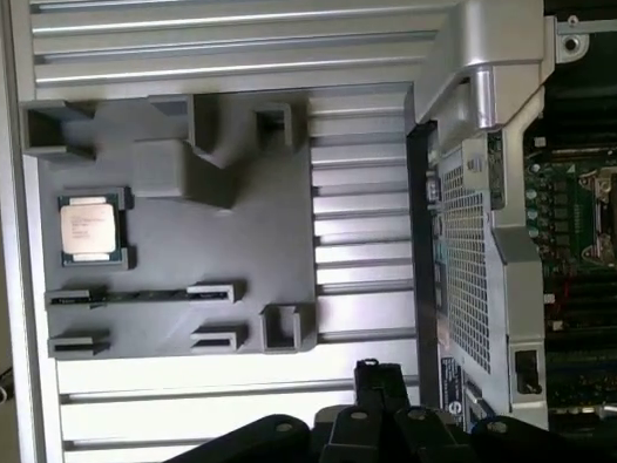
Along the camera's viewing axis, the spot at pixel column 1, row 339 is 117.7 cm out.
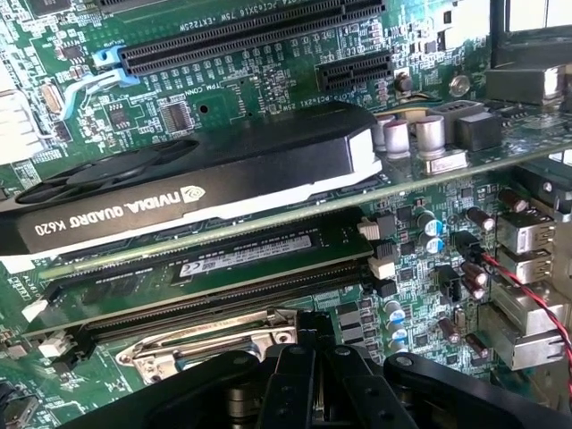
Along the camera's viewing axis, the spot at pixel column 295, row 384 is 8.6 cm out.
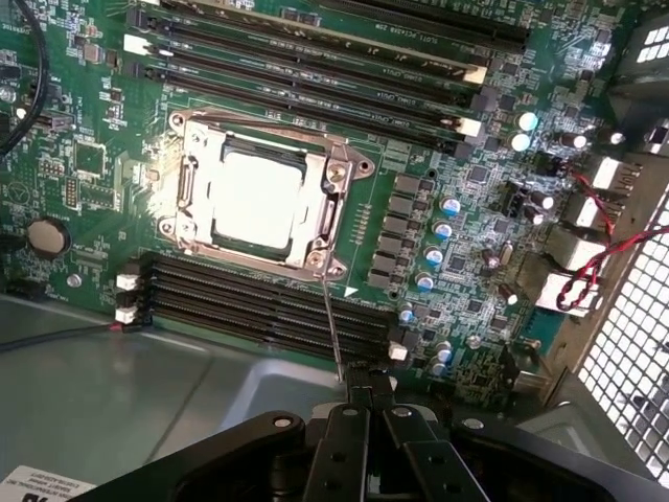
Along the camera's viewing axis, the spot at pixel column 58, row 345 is 21.0 cm out.
